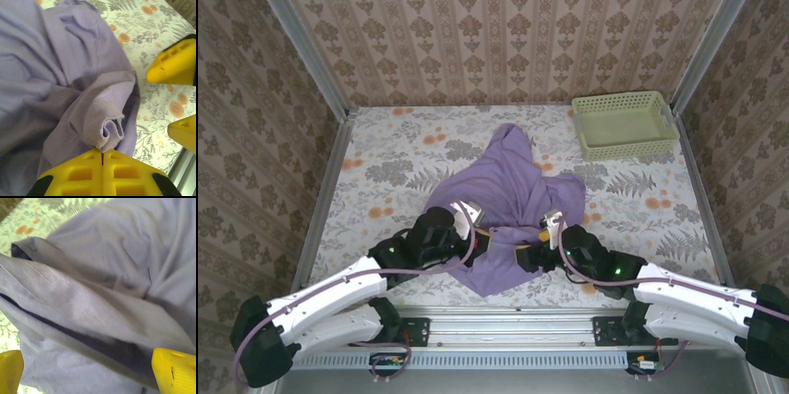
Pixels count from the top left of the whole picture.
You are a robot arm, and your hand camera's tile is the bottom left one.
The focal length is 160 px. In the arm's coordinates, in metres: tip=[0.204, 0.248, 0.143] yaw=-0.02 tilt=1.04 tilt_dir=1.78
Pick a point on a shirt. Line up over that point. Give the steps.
Shirt: at (76, 308)
Spot straight below the gripper: (125, 376)
Error right in the image ~ -0.008 m
Error up in the image ~ 0.034 m
Image right, in the arm's axes = (cos(yaw), sin(yaw)) = (cos(-0.02), sin(-0.02)) = (1.000, -0.020)
Image up, in the arm's axes = (-sin(yaw), cos(yaw)) = (0.020, 1.000)
Move = error right * image right + error up * image up = -0.008 * (1.000, -0.020) + 0.034 * (0.020, 1.000) = (-0.007, 0.034) m
Goal = tip + move = (0.204, 0.248) + (-0.007, 0.034) = (0.197, 0.282) m
Length of the move = sqrt((-0.007)**2 + 0.034**2) = 0.035 m
Lined up already (within 0.02 m)? 0.035 >= 0.02, so no
